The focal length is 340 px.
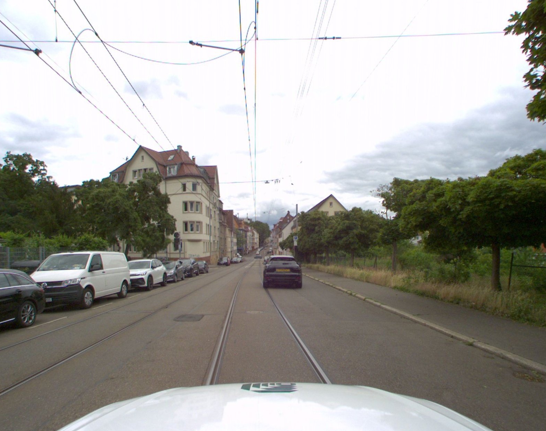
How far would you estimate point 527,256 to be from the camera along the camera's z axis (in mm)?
51841

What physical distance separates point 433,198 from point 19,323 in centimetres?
1129

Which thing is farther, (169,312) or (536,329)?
(169,312)

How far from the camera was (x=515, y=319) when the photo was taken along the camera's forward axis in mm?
7925

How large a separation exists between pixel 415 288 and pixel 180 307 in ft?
31.0

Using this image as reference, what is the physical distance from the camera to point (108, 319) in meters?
8.14

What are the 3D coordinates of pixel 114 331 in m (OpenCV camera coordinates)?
(-3.30, 2.39, 6.64)

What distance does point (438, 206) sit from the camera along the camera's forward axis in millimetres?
9244

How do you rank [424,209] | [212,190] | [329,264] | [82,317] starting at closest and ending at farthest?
[82,317] → [424,209] → [329,264] → [212,190]

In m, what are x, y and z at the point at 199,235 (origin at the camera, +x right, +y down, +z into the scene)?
(-12.35, 3.41, 55.54)

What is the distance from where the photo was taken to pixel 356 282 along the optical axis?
63.4ft

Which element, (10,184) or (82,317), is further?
(10,184)

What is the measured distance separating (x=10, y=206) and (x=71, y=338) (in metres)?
48.8

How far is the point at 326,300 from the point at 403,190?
28.1ft

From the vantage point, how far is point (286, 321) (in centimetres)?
793

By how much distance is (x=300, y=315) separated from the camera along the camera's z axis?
8.68 meters

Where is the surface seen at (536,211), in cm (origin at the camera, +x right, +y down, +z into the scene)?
(617, -5, 812)

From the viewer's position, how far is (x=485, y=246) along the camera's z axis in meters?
9.97

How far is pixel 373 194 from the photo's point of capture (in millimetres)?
19262

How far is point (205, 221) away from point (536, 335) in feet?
184

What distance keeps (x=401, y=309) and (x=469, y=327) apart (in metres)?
2.56

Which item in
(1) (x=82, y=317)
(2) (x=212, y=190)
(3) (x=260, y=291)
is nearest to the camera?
(1) (x=82, y=317)

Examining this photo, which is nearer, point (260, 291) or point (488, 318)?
point (488, 318)
